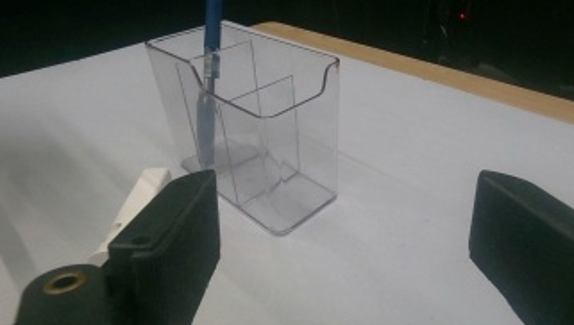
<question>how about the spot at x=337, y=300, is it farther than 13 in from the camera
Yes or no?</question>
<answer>No</answer>
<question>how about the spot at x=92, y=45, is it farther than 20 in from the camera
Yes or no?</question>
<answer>Yes</answer>
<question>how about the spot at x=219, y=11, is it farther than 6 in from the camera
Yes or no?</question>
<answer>Yes</answer>
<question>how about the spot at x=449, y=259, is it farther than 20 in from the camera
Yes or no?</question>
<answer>No</answer>
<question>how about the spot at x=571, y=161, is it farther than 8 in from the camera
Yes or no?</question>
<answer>Yes</answer>
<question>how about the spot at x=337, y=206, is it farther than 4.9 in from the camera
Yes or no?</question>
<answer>Yes</answer>
